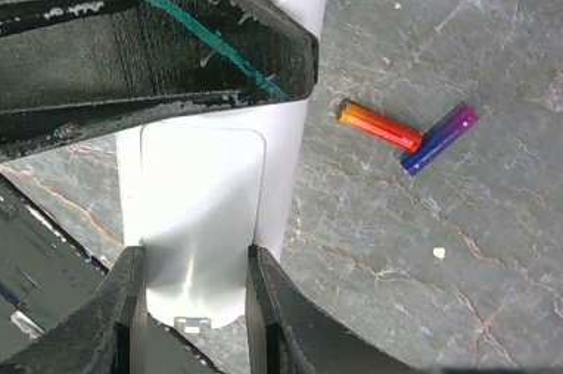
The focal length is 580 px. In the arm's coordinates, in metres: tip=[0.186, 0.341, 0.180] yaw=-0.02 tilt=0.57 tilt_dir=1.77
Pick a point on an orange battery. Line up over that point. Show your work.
Orange battery: pixel (351, 114)
Spot straight below the gripper: (198, 258)
Error right in the image ~ 0.056 m
Error up in the image ~ 0.006 m
Image right, in the arm's axes = (cos(yaw), sin(yaw)) = (cos(-0.02), sin(-0.02)) = (1.000, -0.020)
Image up, in the arm's axes = (-sin(yaw), cos(yaw)) = (0.020, 1.000)
Move = error right * image right + error up * image up = 0.056 * (1.000, -0.020) + 0.006 * (0.020, 1.000) = (0.056, 0.005) m
New position = tip + move = (0.186, 0.341) + (0.056, 0.005) = (0.242, 0.346) m
Distance to move = sqrt(0.056**2 + 0.005**2) = 0.056 m
Lined up before moving (within 0.02 m)? 0.056 >= 0.02, so no
